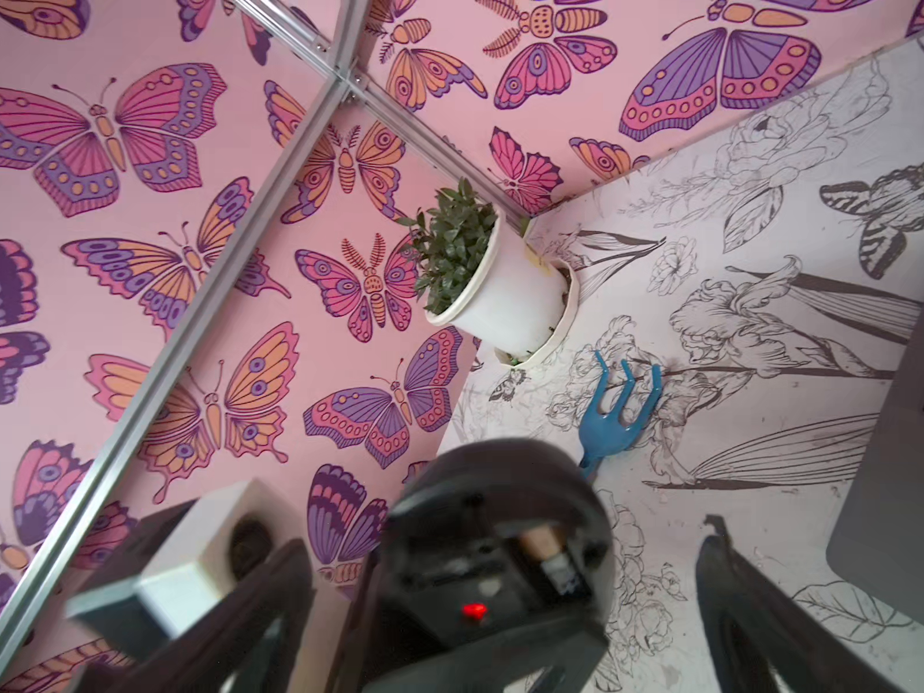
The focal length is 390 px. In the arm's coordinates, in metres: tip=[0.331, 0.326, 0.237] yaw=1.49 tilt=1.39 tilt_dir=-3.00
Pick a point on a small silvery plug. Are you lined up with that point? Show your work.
Small silvery plug: pixel (559, 566)
Where the gripper would land if it went straight down: (503, 561)
Offset right in the picture ≈ 0.006 m
Offset up in the picture ≈ -0.001 m
Picture right, in the arm's axes = (cos(yaw), sin(yaw)) = (cos(1.49), sin(1.49)) = (0.081, 0.997)
Picture up, in the arm's axes = (-sin(yaw), cos(yaw)) = (-0.997, 0.081)
Move = offset right × picture right + offset up × picture up = 0.006 × (0.081, 0.997) + (-0.001) × (-0.997, 0.081) = (0.001, 0.006) m
Goal = tip + move = (0.331, 0.326) + (0.001, 0.006) = (0.332, 0.332) m
Length of the move = √(0.001² + 0.006²) = 0.006 m
Lined up (within 0.02 m)? 0.006 < 0.02, so yes
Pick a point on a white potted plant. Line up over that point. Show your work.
White potted plant: pixel (485, 281)
Where the gripper would land if it went straight down: (503, 561)
Offset right in the picture ≈ -0.137 m
Offset up in the picture ≈ 0.338 m
Picture right, in the arm's axes = (cos(yaw), sin(yaw)) = (cos(1.49), sin(1.49)) = (0.081, 0.997)
Picture up, in the arm's axes = (-sin(yaw), cos(yaw)) = (-0.997, 0.081)
Move = offset right × picture right + offset up × picture up = -0.137 × (0.081, 0.997) + 0.338 × (-0.997, 0.081) = (-0.348, -0.109) m
Goal = tip + move = (0.331, 0.326) + (-0.348, -0.109) = (-0.017, 0.217) m
Length of the move = √((-0.348)² + (-0.109)²) = 0.365 m
Already lined up (within 0.02 m)? 0.365 ≥ 0.02, so no
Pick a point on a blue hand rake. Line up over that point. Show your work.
Blue hand rake: pixel (617, 409)
Where the gripper would land if it went straight down: (503, 561)
Offset right in the picture ≈ -0.087 m, after correcting for the viewing angle (in raw pixels, the point is right of the landing spot)
Offset up in the picture ≈ 0.201 m
Picture right, in the arm's axes = (cos(yaw), sin(yaw)) = (cos(1.49), sin(1.49)) = (0.081, 0.997)
Picture up, in the arm's axes = (-sin(yaw), cos(yaw)) = (-0.997, 0.081)
Move = offset right × picture right + offset up × picture up = -0.087 × (0.081, 0.997) + 0.201 × (-0.997, 0.081) = (-0.207, -0.070) m
Goal = tip + move = (0.331, 0.326) + (-0.207, -0.070) = (0.124, 0.256) m
Length of the move = √((-0.207)² + (-0.070)²) = 0.219 m
Already lined up (within 0.02 m)? 0.219 ≥ 0.02, so no
